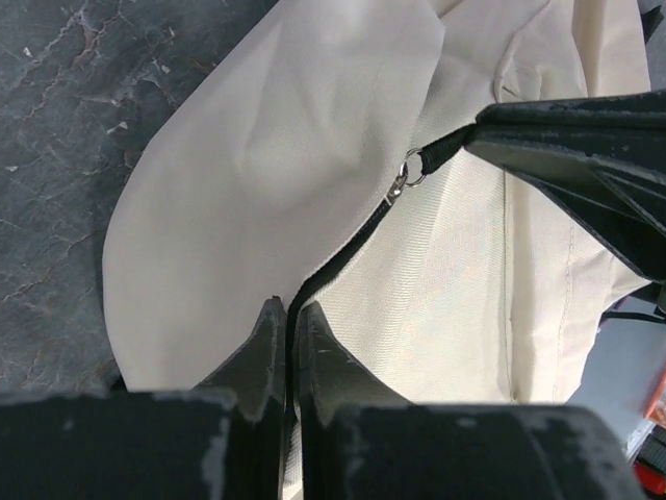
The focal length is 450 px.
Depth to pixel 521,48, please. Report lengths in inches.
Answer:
The depth is 8.2 in.
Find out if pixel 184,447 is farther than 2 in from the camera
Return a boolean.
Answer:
false
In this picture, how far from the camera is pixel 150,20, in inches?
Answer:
About 7.3 in from the camera.
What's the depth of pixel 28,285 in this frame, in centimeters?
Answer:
About 18.6 cm.
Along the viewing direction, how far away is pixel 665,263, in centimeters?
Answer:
Approximately 15.2 cm.
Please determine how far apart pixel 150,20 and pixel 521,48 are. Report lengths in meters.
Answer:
approx 0.165 m
